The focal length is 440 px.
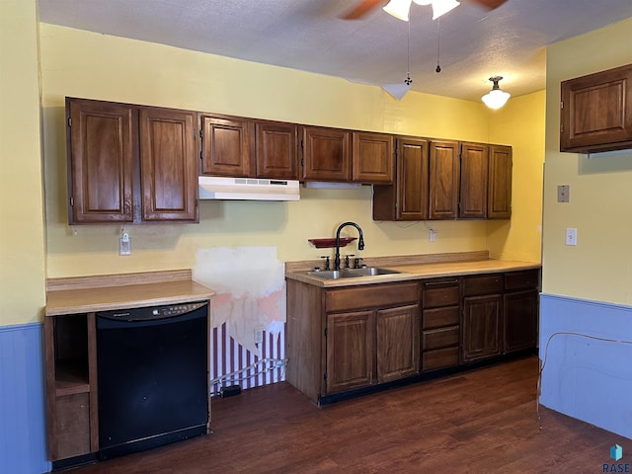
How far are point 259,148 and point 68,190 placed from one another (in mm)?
1270

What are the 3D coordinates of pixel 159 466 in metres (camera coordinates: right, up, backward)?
(-0.87, -1.28, -2.44)

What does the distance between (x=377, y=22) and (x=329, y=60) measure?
77 centimetres

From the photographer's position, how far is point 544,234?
321 centimetres

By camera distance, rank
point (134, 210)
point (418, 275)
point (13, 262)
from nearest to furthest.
1. point (13, 262)
2. point (134, 210)
3. point (418, 275)

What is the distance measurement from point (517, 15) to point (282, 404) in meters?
3.04

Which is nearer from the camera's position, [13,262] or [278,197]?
[13,262]

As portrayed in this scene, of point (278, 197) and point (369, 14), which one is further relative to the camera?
point (278, 197)

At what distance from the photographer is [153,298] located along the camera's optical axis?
2553 millimetres

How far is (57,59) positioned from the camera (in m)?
2.84

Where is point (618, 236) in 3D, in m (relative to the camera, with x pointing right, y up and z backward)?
(1.94, 0.00, -2.80)

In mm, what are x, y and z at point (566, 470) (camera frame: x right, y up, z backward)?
(1367, -1275, -2379)

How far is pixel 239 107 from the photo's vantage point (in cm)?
345

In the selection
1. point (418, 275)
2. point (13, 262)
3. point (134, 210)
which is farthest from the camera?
point (418, 275)

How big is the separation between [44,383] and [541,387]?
3.29 metres

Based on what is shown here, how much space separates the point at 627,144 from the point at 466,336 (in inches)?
78.3

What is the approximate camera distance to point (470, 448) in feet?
8.56

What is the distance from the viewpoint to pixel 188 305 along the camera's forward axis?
2.66 metres

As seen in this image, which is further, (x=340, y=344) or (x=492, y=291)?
(x=492, y=291)

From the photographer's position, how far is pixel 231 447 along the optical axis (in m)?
2.63

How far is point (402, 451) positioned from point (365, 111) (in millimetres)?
2836

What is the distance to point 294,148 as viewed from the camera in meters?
3.33

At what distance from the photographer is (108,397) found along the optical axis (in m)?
2.46
